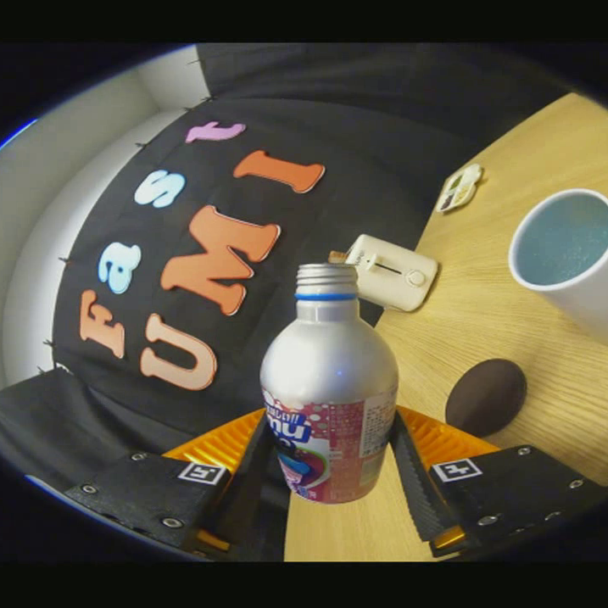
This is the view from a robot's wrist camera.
What's the grasp width for the bottle? Measure in centimetres.
Answer:
I'd put it at 5.7 cm.
Estimate depth: the dark round coaster. Measure in centimetres.
Answer:
Maybe 21.1 cm.
Which sits in front relative to the camera, the bottle or the wooden table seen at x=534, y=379?
Answer:
That's the bottle.
